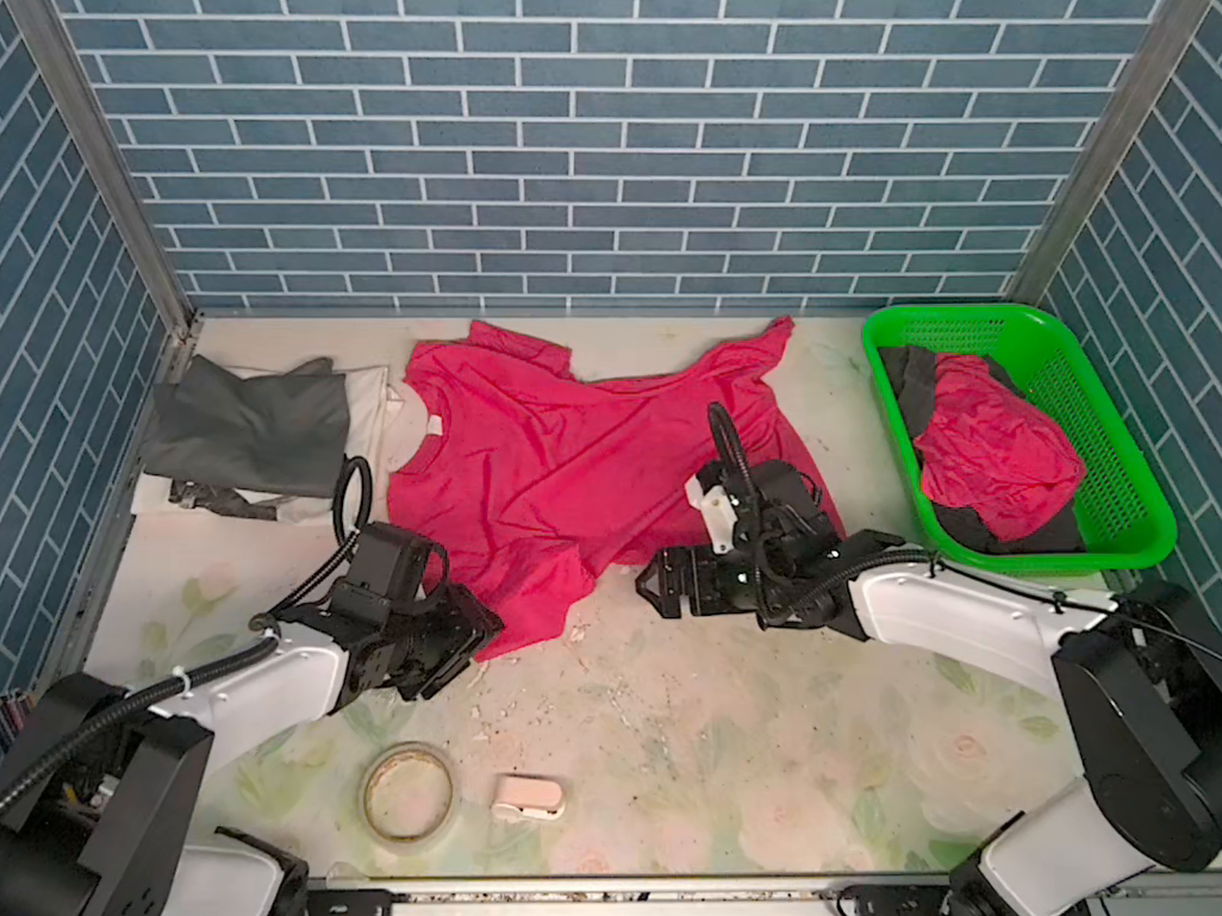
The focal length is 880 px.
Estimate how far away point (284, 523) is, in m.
1.01
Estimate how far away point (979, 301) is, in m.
1.24
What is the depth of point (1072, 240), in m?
1.15
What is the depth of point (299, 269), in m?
1.21
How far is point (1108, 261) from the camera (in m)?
1.08
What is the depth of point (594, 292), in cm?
125.1
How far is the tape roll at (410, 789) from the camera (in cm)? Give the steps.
Opposite edges: (360, 789), (460, 789)
Physical span: about 9.6 cm
Span in the image = 460 - 360 = 100 px
Distance from the camera = focal length * physical span / span in the image = 880 * 9.6 / 100 = 84.5 cm
